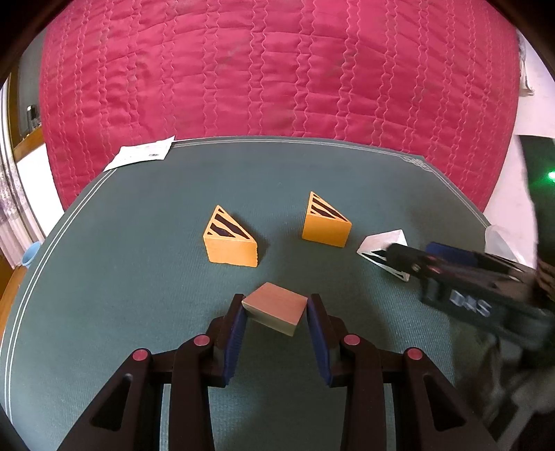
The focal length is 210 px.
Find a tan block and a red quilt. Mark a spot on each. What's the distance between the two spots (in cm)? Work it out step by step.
Tan block: at (276, 307), depth ~ 10.5 cm
Red quilt: at (278, 69), depth ~ 34.1 cm
Difference in the image plane ~ 39.8 cm
Depth difference = 34.1 - 10.5 = 23.6 cm
Distance = sqrt(difference in the image plane**2 + depth difference**2) = sqrt(39.8**2 + 23.6**2) = 46.3 cm
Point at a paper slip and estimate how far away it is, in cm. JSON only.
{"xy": [142, 156], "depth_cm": 33.1}
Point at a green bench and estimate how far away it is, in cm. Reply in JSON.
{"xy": [139, 312], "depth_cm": 13.2}
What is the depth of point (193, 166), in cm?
30.5
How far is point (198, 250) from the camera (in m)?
0.18
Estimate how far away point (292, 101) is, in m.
0.39
